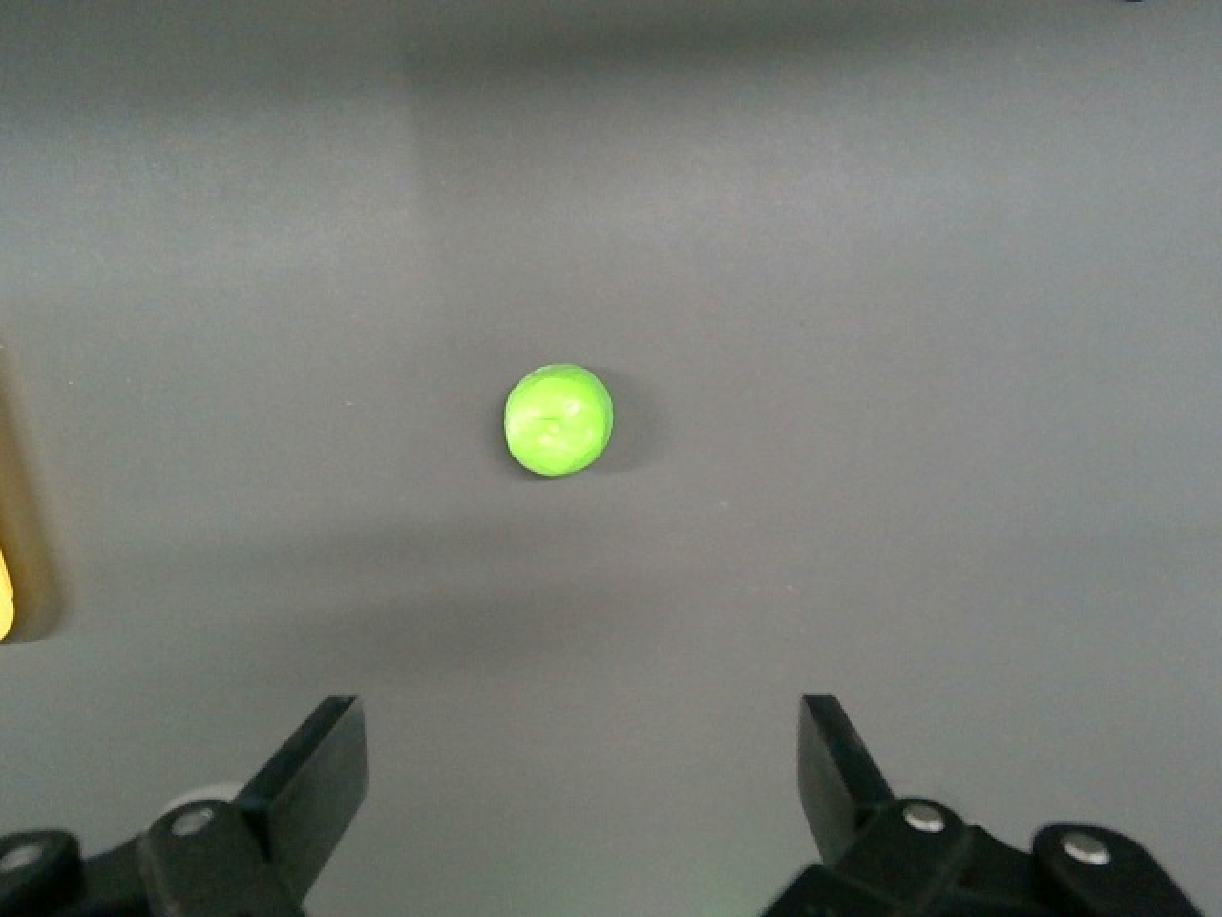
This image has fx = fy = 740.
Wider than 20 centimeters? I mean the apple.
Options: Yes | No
No
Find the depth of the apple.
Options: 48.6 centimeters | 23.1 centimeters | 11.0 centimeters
48.6 centimeters
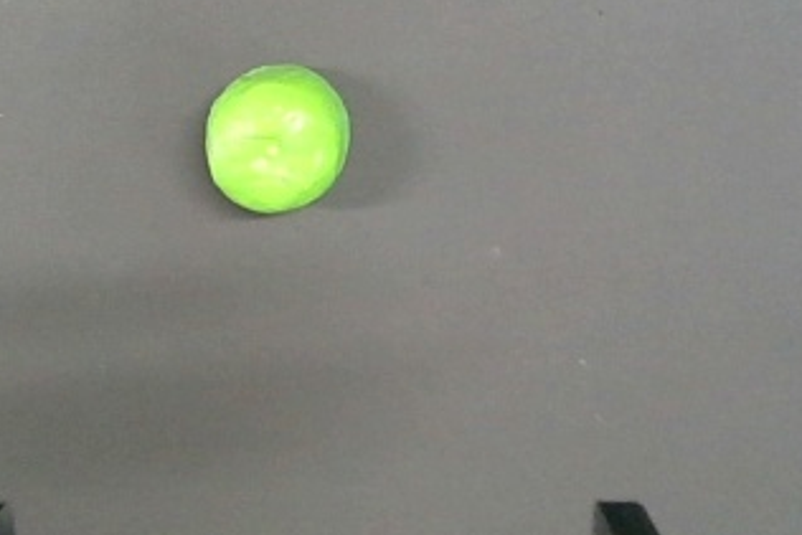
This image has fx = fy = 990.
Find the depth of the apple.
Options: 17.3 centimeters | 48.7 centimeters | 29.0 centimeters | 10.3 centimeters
48.7 centimeters
